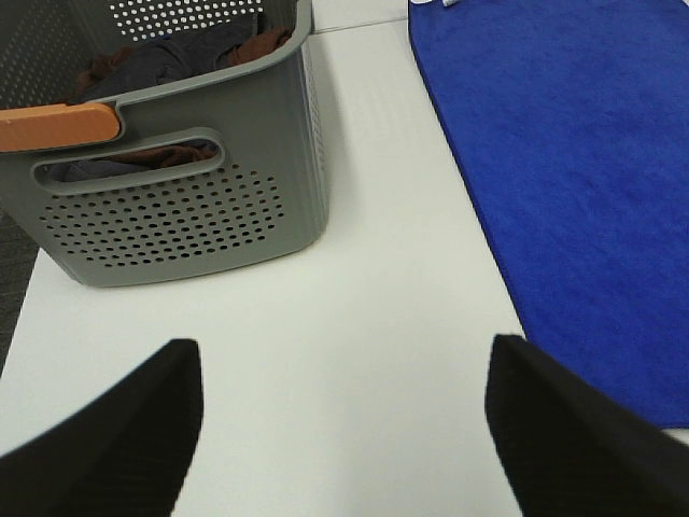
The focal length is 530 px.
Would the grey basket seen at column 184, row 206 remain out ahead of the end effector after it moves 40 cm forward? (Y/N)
N.

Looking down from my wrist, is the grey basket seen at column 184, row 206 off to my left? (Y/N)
Y.

